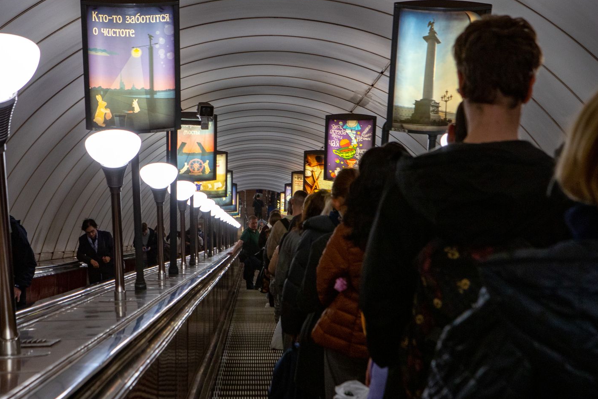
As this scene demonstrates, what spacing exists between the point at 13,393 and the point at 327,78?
75.3 feet

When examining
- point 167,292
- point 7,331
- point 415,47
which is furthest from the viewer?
point 415,47

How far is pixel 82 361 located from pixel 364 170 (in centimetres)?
148

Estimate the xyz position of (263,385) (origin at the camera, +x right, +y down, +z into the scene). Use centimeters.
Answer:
(-42, 218, 833)

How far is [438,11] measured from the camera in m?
10.2

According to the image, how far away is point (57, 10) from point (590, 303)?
14.5m

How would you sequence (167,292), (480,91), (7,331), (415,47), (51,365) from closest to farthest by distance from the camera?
1. (480,91)
2. (51,365)
3. (7,331)
4. (167,292)
5. (415,47)

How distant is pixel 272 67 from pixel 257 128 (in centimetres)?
1194

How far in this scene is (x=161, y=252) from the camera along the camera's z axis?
11.4 m

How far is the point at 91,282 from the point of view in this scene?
14.2 metres

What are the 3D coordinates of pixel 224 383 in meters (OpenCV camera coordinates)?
(-0.89, 2.19, 8.43)

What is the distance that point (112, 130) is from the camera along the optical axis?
5804 millimetres

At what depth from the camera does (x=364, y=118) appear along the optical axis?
64.7ft

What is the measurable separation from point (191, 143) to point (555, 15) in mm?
10145

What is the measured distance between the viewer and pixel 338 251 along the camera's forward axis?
3886mm

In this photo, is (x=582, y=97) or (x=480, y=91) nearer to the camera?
(x=480, y=91)

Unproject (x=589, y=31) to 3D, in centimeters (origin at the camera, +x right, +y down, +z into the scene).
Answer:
(490, -284, 1241)

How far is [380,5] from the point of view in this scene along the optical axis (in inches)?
648

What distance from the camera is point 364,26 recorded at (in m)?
18.1

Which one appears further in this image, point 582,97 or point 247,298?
point 247,298

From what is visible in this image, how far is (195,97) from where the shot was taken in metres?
26.6

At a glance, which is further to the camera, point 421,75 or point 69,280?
point 69,280

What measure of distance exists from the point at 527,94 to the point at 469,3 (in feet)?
28.0
